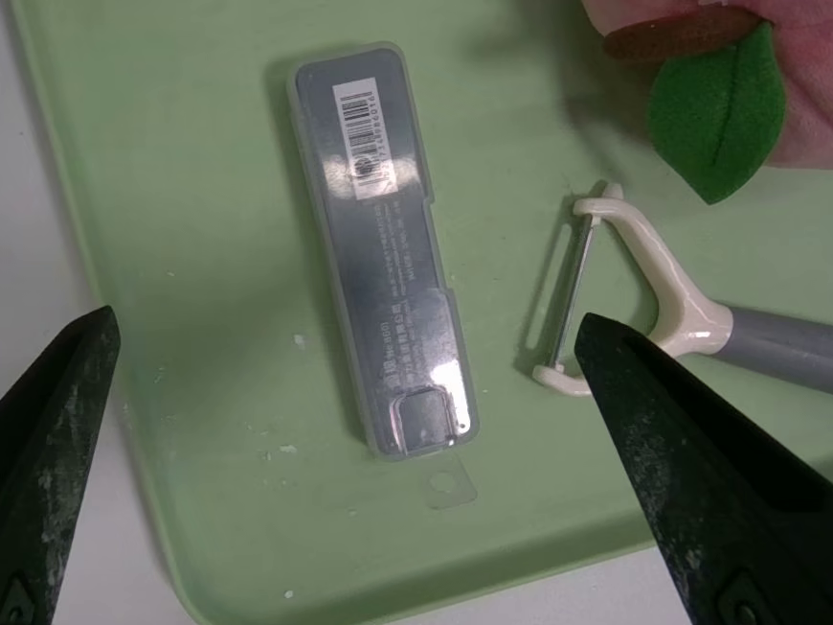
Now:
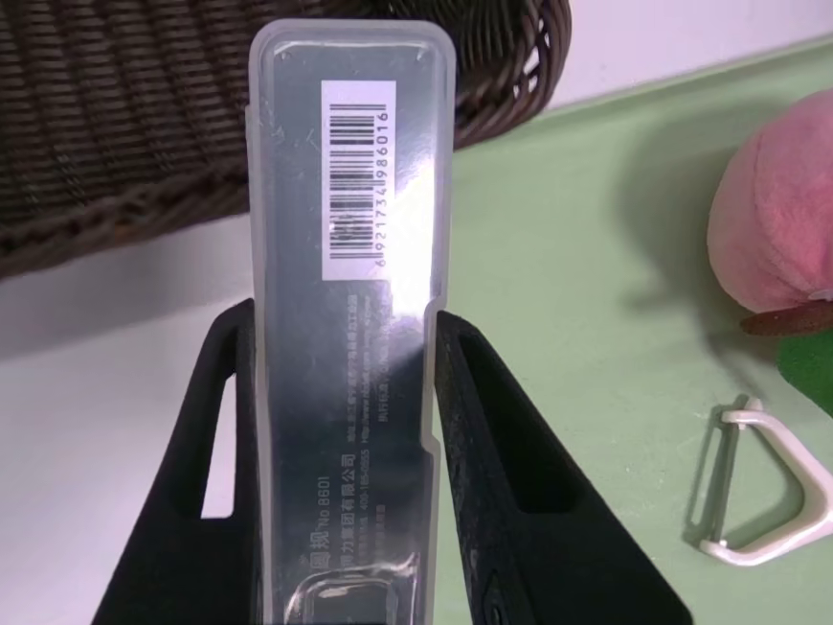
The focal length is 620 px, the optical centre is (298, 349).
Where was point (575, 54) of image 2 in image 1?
out of view
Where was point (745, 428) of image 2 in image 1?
[599, 222]
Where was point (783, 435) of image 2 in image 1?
[642, 230]
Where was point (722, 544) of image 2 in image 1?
[558, 370]
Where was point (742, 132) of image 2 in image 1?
out of view
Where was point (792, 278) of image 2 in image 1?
out of view
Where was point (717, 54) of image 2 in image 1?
out of view
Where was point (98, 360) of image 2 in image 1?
out of view
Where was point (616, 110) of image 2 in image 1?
out of view
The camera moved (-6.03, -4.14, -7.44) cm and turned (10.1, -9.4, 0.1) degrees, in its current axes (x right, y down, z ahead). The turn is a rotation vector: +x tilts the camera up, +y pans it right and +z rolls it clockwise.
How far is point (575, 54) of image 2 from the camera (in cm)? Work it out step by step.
Match in image 1: out of view, so can't triangulate
Depth by eye ≈ 28.5 cm
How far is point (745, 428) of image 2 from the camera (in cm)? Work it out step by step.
Match in image 1: (599, 222)
Lens distortion: small
Without the rotation = (599, 222) rotated by (-10.1, 9.4, -0.1) degrees = (728, 326)
Disparity in y = 326 − 428 = -102 px
Pixels from centre = 326 − 349 = -23 px
Depth = (focal length × move down − pixels from centre × move ahead) ÷ disparity = (620 × (-4.14) − (-23) × (-7.44)) ÷ (-102) = (-2566.8 − 171.12) ÷ (-102) = -2737.92 ÷ (-102) = 26.8 cm
